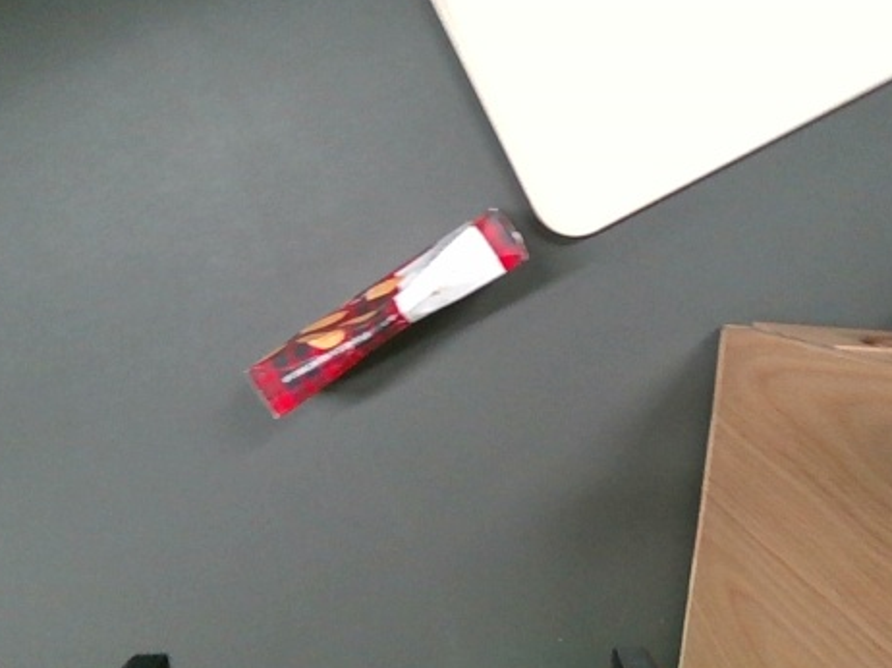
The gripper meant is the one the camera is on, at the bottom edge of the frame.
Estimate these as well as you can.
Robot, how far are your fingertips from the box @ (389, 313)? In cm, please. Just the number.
36.5
